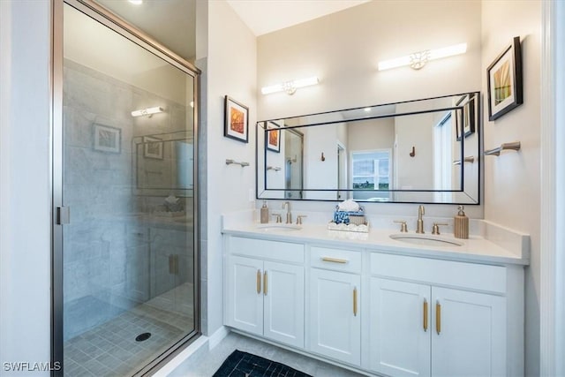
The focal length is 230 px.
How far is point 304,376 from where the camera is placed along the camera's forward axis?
1.48 metres

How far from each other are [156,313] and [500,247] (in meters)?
2.53

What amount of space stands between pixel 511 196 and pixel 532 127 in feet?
1.24

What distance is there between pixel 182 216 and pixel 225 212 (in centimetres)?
37

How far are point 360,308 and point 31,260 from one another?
63.3 inches

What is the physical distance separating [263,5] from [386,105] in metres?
1.35

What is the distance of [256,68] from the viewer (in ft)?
7.85

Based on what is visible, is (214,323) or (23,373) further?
(214,323)

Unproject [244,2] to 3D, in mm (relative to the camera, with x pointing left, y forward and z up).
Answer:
(314, 1948, 1559)

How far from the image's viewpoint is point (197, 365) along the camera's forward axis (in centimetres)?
158

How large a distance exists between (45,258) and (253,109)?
1.89 m

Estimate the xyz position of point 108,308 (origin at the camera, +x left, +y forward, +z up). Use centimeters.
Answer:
(150, 200, -103)

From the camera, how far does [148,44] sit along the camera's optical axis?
148 cm

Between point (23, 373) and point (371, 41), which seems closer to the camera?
point (23, 373)

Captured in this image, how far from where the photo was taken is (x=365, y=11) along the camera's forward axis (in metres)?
1.97

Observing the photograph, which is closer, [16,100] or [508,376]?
[16,100]

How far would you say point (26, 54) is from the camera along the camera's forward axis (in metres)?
0.90

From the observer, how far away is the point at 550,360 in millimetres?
931

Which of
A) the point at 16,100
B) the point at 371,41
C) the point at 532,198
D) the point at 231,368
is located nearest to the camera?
the point at 16,100

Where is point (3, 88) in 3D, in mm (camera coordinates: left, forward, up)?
(1002, 837, 359)

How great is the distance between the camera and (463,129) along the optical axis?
1.68 meters

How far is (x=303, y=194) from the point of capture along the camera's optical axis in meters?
2.20

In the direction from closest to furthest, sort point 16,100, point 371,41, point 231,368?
point 16,100
point 231,368
point 371,41
